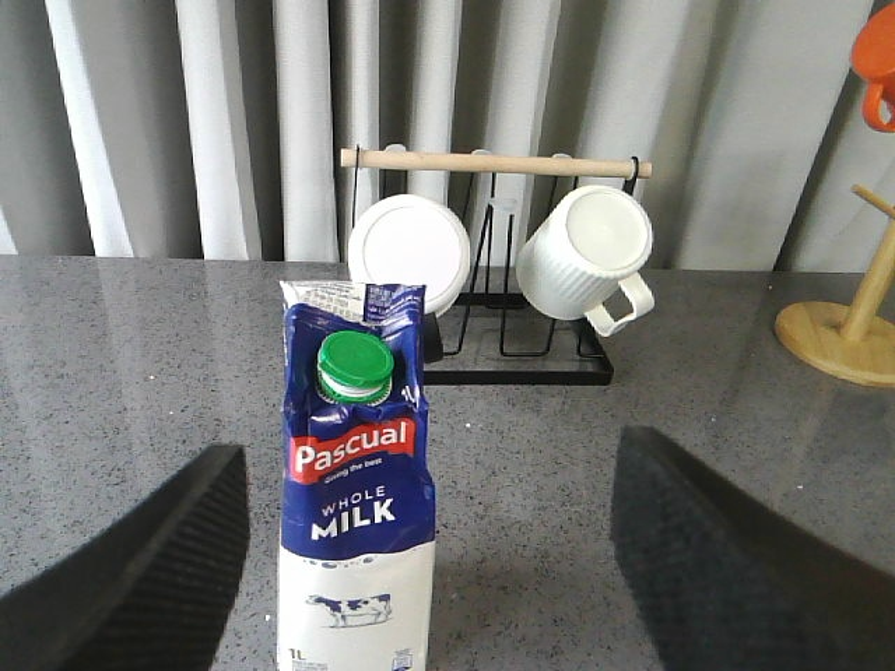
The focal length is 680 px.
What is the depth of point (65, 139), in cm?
67.5
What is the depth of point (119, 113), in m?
0.625
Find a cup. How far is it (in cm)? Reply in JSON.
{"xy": [585, 255], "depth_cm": 49.0}
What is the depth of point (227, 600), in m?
0.098
